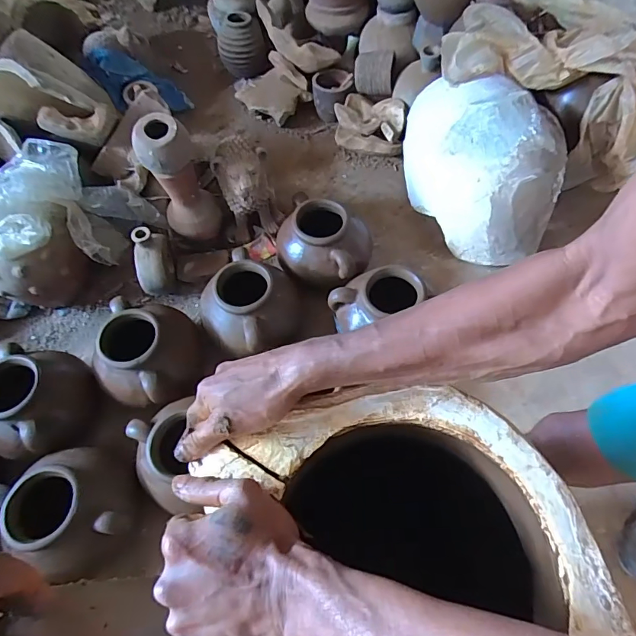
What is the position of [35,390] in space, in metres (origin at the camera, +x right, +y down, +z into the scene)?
(-0.668, 0.172, 1.003)

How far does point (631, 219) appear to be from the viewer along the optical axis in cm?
24.7

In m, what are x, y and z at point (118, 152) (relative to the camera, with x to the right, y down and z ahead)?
(-0.632, -0.523, 1.344)

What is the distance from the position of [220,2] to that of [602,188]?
1.681 m

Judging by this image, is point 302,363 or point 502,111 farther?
point 502,111

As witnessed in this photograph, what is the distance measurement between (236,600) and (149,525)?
85.5 cm

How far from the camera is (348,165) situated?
1557 mm

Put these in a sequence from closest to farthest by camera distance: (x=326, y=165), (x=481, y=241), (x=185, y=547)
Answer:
(x=185, y=547) < (x=481, y=241) < (x=326, y=165)

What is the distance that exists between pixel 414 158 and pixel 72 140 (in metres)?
1.050

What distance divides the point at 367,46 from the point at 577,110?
80.2 centimetres

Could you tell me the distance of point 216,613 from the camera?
27.9cm

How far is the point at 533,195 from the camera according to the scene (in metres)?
1.117

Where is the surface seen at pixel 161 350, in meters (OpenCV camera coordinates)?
(-0.397, 0.082, 1.074)

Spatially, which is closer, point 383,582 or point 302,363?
point 383,582

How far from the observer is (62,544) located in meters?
0.859

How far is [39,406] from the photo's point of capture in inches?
38.99

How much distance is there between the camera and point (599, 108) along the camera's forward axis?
1.146 meters

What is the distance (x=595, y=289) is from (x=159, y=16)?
247.6 cm

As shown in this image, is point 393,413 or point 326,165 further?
point 326,165

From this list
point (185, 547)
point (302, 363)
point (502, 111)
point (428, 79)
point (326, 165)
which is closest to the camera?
point (185, 547)

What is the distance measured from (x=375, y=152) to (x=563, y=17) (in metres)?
0.654

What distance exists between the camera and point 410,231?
1.412 meters

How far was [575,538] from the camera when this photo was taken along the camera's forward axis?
318 mm
